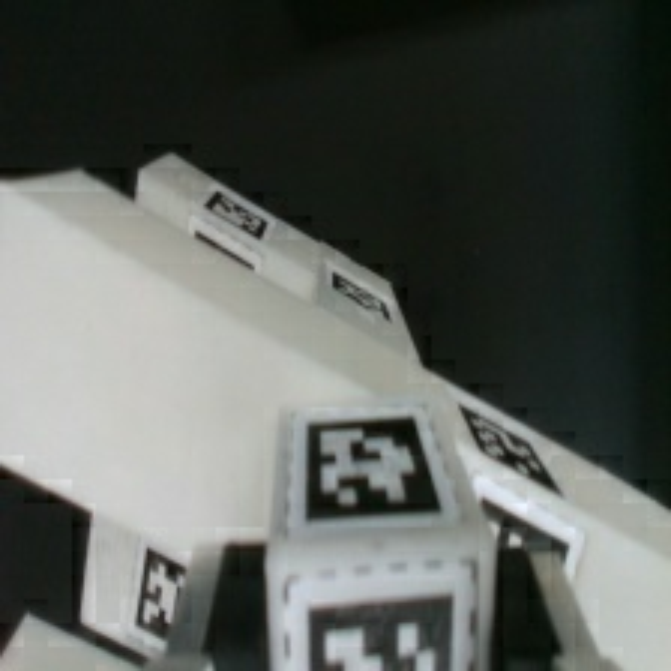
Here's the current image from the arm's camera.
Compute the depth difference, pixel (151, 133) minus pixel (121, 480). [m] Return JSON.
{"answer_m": 0.089}
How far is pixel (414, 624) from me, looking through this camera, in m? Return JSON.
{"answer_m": 0.061}
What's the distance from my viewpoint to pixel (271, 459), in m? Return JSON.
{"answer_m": 0.093}
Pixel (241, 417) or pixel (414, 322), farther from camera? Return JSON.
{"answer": "pixel (414, 322)"}
